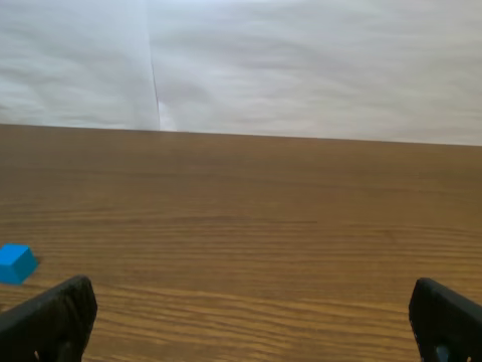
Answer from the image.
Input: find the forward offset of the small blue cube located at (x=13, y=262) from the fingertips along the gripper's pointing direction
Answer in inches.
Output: Roughly 6.2 in ahead of the tips.
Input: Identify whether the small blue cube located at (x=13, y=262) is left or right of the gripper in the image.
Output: From what I can see, left.
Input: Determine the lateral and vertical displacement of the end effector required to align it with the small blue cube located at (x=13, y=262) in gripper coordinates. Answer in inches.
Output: It's 8.9 in left and 5.4 in down in the gripper's frame.
